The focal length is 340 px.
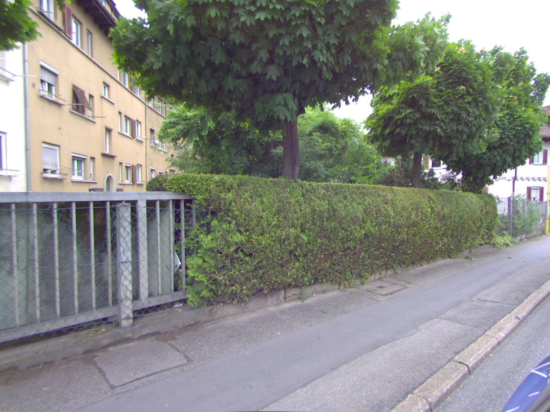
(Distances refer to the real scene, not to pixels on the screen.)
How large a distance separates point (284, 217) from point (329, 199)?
39.5 inches

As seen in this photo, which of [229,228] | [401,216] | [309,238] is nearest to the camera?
[229,228]

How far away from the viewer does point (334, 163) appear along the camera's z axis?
13016 millimetres

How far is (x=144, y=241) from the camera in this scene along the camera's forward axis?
129 inches

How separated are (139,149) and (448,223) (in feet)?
70.3

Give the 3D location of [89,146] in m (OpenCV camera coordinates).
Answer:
(-9.02, -2.80, 16.38)

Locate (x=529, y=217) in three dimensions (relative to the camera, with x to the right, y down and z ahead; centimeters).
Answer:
(1060, 45, 1443)

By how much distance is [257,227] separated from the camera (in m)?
3.95

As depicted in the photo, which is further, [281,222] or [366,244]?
[366,244]

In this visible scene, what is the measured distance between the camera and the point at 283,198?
4314 mm

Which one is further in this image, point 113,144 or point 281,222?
point 113,144

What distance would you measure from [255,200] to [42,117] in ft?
41.3

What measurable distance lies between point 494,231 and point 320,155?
609 cm

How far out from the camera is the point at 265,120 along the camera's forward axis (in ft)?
14.7

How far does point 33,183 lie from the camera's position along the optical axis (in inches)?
478

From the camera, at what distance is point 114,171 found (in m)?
19.5

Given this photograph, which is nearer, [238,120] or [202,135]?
[238,120]

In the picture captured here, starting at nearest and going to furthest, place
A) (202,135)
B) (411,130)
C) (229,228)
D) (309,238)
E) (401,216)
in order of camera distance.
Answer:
1. (229,228)
2. (309,238)
3. (401,216)
4. (411,130)
5. (202,135)

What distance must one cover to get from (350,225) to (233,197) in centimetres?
219

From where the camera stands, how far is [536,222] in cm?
1535

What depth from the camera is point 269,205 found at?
410cm

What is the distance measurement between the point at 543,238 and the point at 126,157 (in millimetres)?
22008

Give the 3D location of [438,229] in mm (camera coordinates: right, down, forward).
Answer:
(3516, 495, 7433)
